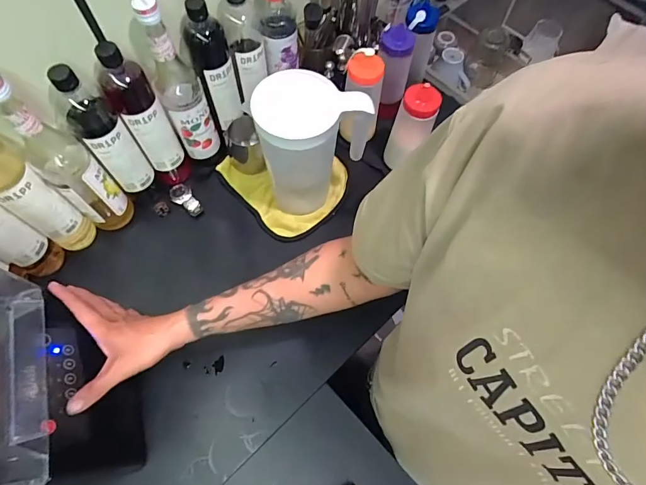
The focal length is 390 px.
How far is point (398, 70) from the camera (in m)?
0.733
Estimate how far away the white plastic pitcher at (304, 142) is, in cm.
64.2
